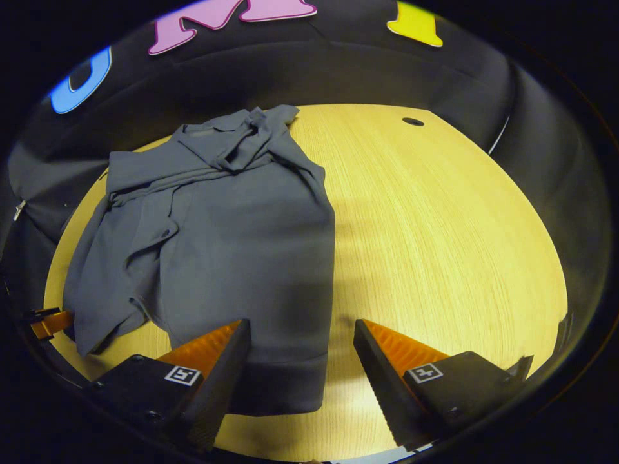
[request] From where this photo was taken, how far away is the point at 341,156, in m?
[reply] 0.298 m
[request] Depth to the point at 323,313, please. Give it in m.
[reply] 0.160 m
[request] In terms of distance from the camera, does the point at 166,321 exceed the point at 399,196?
[reply] no
[request] Which object lies further away from the lens, the point at 273,193 or the point at 409,256?
[reply] the point at 273,193
[request] Give the depth of the point at 309,267 relative to the camera. Give it in m.
[reply] 0.186 m
[request] Estimate, in the real 3D scene, the distance from the point at 323,313 to the point at 409,256. Give it in m.
[reply] 0.106 m
